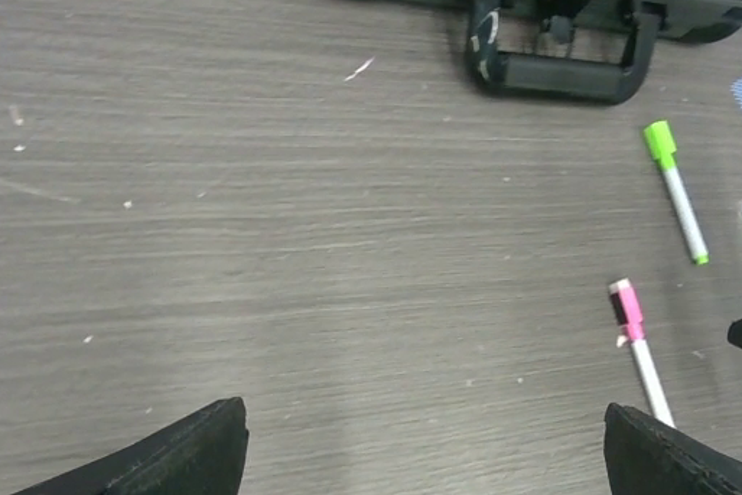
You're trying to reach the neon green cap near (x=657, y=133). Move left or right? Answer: Confirmed: right.
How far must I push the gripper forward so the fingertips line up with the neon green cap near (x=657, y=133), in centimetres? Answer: About 31.8 centimetres, forward only.
